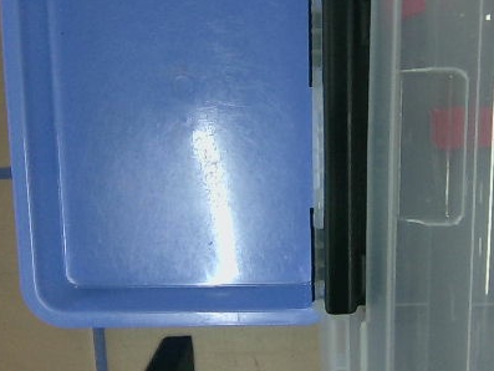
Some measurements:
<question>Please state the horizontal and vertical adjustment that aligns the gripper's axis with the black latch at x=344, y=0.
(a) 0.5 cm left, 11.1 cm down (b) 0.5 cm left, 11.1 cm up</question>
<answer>(b)</answer>
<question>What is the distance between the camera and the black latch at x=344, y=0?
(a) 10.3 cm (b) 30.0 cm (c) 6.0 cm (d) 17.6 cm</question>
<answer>(b)</answer>
